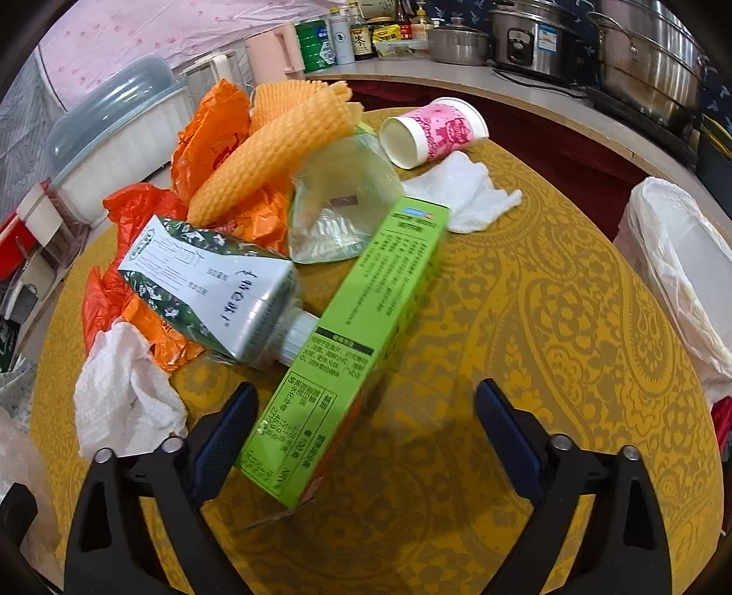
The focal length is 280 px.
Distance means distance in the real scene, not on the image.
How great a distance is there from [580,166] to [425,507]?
0.526 m

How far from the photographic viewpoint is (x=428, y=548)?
0.086m

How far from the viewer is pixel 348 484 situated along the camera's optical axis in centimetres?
10.8

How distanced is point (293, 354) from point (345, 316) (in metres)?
0.034

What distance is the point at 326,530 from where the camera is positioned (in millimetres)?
96

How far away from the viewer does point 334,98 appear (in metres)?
0.113

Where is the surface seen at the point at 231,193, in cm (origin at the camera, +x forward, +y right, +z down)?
(15.0, -8.4, -7.0)

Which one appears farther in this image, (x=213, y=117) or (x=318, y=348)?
(x=213, y=117)

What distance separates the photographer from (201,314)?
0.105 meters

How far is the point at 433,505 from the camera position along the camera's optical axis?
9.7 centimetres

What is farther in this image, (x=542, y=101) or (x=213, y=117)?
(x=542, y=101)

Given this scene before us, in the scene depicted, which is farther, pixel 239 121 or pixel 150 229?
pixel 239 121

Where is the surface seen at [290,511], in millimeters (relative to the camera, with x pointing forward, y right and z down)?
(102, -36, 93)

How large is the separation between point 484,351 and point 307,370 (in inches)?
3.43

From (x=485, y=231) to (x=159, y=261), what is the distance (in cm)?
20.7

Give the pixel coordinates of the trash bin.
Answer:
(677, 275)

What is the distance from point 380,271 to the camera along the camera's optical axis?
118 mm

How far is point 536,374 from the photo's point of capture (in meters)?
0.121
